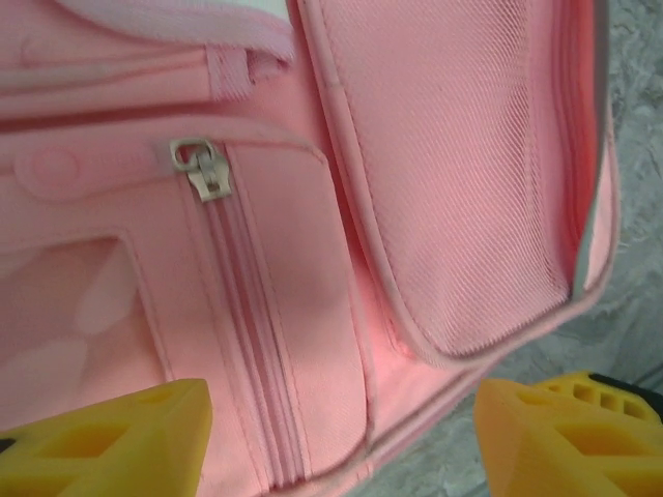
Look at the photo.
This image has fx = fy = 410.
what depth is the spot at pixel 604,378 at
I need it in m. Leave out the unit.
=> 0.223
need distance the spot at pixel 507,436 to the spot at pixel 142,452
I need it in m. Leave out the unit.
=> 0.065
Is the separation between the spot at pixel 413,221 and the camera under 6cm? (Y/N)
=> N
